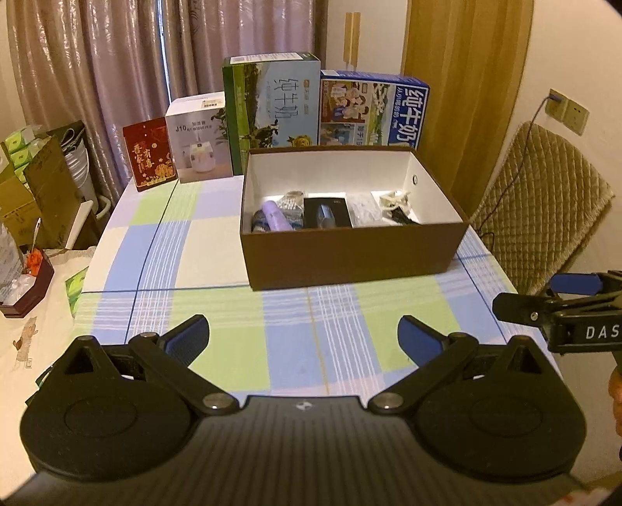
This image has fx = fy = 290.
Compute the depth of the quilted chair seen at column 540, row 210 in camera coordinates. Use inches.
That's 27.1 inches.
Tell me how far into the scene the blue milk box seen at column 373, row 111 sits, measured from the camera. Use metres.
0.640 metres.
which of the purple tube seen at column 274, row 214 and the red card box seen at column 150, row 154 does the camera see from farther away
The red card box is more distant.
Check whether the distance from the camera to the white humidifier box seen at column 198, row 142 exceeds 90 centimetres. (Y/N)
N
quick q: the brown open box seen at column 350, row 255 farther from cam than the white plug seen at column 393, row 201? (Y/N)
N
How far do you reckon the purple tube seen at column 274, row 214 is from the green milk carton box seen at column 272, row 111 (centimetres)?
Around 24.5 centimetres.
